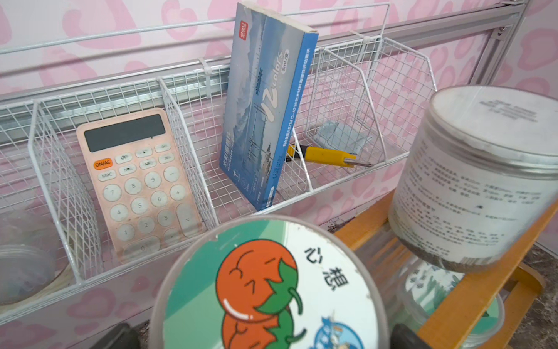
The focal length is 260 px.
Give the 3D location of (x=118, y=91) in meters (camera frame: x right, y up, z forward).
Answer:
(-0.162, 0.077, 0.254)

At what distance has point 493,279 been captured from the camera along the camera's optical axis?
0.639 ft

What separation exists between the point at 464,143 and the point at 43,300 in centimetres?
28.9

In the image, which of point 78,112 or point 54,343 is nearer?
point 78,112

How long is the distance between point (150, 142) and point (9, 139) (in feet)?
0.40

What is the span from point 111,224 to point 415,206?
264mm

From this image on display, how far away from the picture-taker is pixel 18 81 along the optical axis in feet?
0.77

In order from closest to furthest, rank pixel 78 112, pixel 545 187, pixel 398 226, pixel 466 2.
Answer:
pixel 545 187, pixel 398 226, pixel 78 112, pixel 466 2

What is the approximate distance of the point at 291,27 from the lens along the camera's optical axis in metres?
0.21

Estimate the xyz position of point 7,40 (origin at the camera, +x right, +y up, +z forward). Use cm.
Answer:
(-24.2, 11.2, 21.9)

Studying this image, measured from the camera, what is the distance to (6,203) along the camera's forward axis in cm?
27.6

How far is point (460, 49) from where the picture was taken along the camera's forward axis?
56.5 centimetres

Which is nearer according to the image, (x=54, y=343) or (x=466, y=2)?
(x=54, y=343)

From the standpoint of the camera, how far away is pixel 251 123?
27.6 cm

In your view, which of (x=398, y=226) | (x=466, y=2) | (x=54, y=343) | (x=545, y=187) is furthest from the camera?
(x=466, y=2)

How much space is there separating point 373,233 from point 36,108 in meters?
0.31

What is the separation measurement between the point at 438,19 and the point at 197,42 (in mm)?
422

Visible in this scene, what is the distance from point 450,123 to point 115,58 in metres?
0.31

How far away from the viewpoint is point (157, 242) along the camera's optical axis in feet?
0.82

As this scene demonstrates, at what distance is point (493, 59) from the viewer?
624 mm

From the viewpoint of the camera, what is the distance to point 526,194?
0.500ft

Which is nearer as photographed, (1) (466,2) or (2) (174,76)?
(2) (174,76)

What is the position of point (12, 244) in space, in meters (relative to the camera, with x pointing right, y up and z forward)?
(-0.222, -0.054, 0.196)
